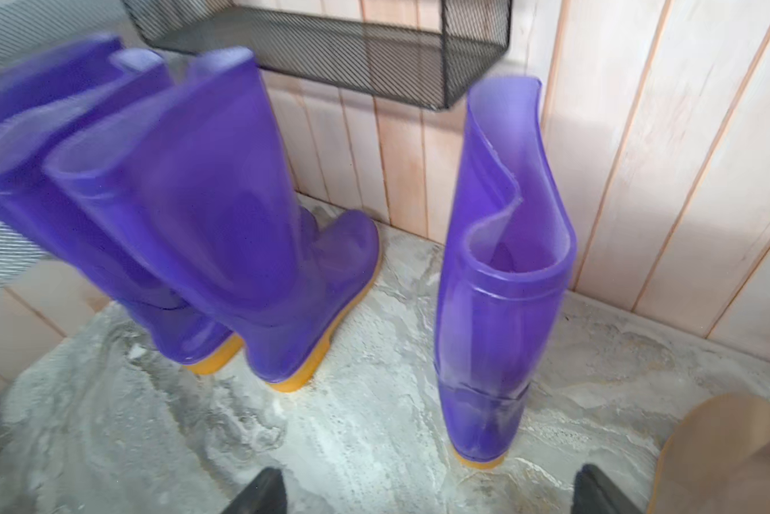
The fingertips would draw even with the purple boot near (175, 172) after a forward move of 17.7 cm.
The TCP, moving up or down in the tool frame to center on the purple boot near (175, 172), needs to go 3.1 cm up.
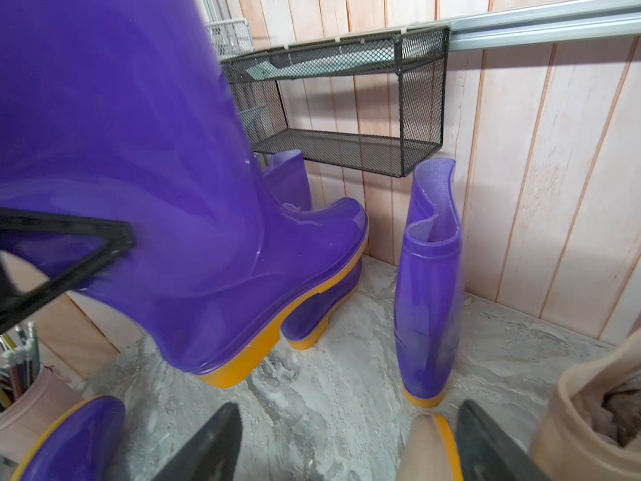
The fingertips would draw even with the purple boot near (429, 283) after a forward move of 14.4 cm.
